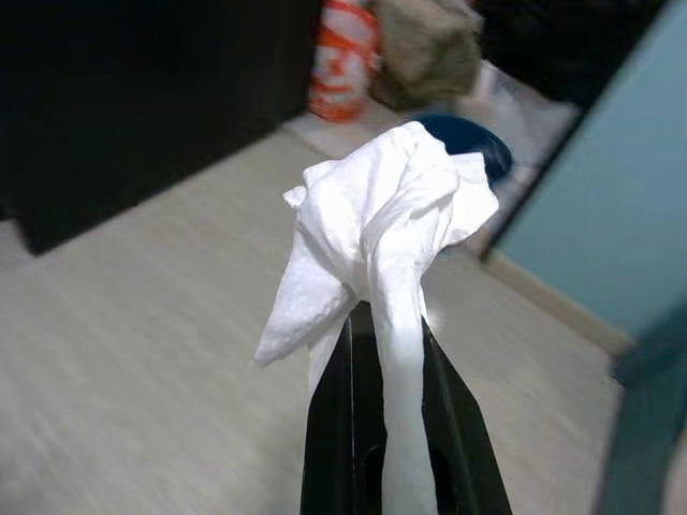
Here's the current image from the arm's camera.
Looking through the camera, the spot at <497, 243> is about 1164 mm away.
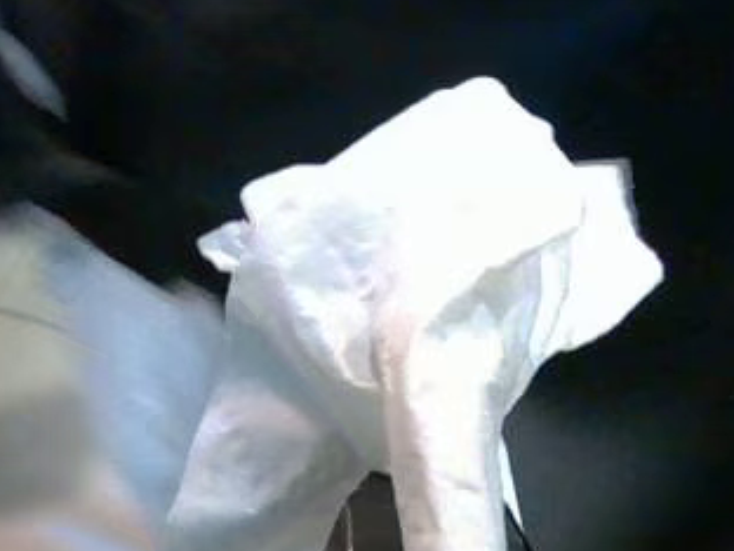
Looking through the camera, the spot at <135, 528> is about 850 mm away.
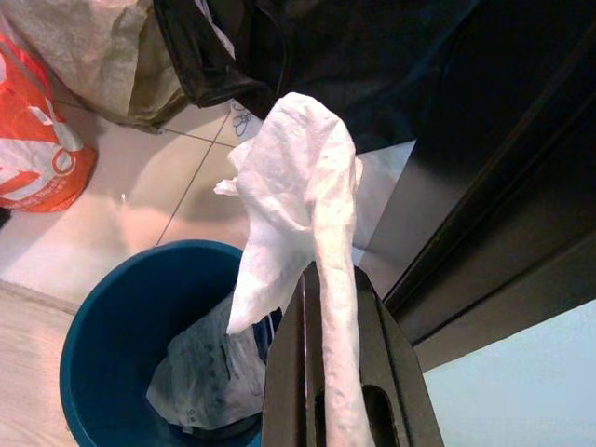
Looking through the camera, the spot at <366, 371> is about 69 mm away.
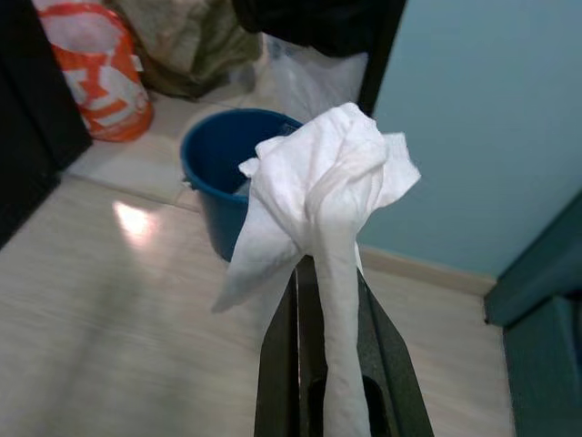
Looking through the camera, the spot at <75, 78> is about 984 mm away.
